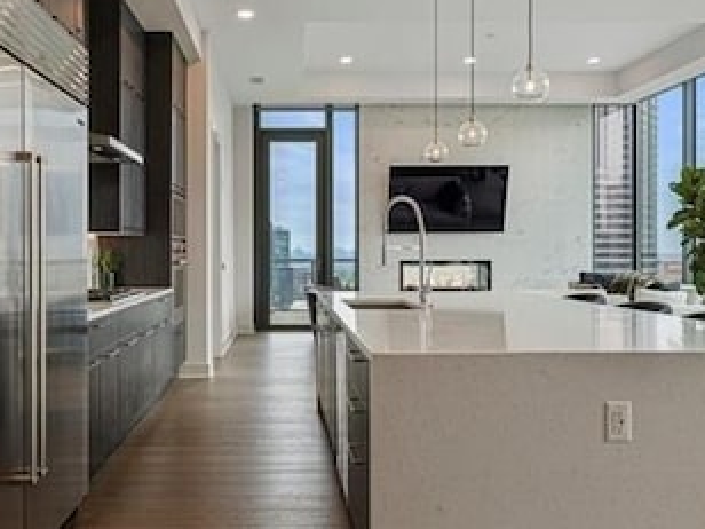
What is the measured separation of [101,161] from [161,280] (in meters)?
1.19

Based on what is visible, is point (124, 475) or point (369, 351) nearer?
point (369, 351)

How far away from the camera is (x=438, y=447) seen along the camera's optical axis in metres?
2.25

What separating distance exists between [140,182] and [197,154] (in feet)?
3.87

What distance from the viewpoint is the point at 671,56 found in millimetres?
8864

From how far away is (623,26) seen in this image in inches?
317

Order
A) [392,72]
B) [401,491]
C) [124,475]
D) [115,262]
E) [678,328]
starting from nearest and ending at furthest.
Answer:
[401,491]
[678,328]
[124,475]
[115,262]
[392,72]

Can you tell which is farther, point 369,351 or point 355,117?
point 355,117

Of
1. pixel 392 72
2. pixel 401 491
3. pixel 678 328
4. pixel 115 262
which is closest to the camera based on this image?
pixel 401 491

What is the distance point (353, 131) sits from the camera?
34.7 feet

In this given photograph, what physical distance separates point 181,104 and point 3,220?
15.2 ft

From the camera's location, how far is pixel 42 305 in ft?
8.31

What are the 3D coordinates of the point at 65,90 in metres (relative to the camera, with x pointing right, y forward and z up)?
(-1.15, 2.91, 0.70)

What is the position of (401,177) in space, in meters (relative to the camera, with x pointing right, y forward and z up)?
(0.66, 10.51, 1.22)

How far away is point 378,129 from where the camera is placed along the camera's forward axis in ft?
34.6

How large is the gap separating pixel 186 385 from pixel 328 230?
4.42m

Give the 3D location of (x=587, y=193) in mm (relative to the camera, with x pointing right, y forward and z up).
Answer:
(3303, 10963, 1018)

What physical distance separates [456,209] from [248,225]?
2908mm

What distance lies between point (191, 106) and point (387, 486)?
5.38 meters

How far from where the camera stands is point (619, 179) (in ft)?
36.2

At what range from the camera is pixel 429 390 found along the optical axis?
2241mm

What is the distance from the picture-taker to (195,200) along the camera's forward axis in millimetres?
6918

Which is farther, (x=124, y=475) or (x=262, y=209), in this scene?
(x=262, y=209)
